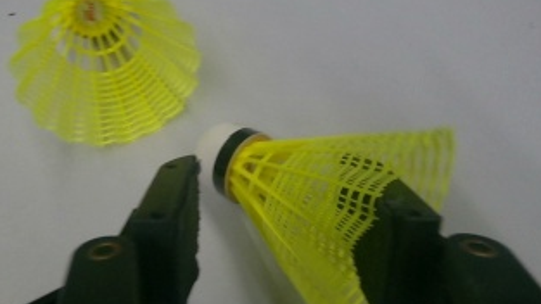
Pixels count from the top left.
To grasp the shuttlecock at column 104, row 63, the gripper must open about 2.7 inches.
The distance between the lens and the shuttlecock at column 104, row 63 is 6.7 inches.
